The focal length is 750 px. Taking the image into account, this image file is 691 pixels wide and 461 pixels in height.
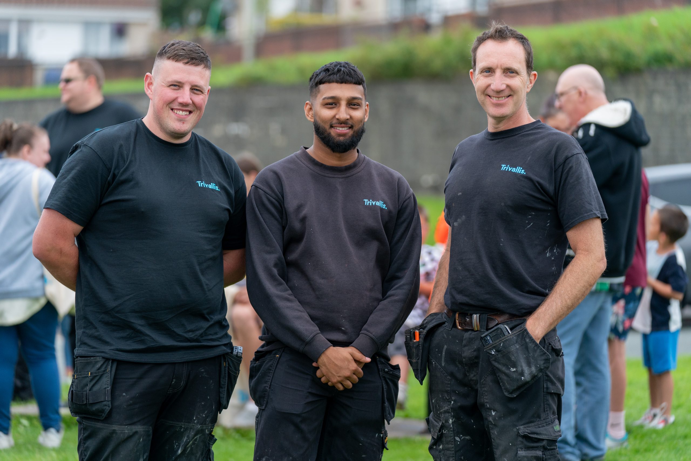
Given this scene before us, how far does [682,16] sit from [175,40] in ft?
48.2

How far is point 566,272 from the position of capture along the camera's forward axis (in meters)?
3.20

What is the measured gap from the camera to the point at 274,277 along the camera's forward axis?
11.3ft

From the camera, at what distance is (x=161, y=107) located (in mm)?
3420

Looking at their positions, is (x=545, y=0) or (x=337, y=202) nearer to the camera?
(x=337, y=202)

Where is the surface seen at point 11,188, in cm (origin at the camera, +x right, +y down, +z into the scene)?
(-232, -29, 525)

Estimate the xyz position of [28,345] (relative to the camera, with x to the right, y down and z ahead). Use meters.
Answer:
(-2.20, 0.80, 5.25)

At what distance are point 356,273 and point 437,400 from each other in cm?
70

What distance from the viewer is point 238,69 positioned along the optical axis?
931 inches

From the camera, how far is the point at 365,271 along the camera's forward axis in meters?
3.53

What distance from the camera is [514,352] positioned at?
3158 mm

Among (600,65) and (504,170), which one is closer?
(504,170)

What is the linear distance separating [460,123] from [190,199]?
50.4ft

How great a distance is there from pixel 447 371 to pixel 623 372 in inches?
101

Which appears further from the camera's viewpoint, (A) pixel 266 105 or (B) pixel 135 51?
(B) pixel 135 51

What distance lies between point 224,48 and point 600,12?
1472 centimetres

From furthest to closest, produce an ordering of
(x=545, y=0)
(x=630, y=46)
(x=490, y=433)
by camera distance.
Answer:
(x=545, y=0), (x=630, y=46), (x=490, y=433)

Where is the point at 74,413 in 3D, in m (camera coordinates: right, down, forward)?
(-1.16, 0.78, 3.24)

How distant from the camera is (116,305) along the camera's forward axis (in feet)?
10.8

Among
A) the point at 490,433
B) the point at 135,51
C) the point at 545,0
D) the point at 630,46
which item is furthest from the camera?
the point at 135,51

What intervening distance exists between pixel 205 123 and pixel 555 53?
1082 centimetres

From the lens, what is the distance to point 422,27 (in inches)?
852

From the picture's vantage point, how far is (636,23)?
16094 millimetres
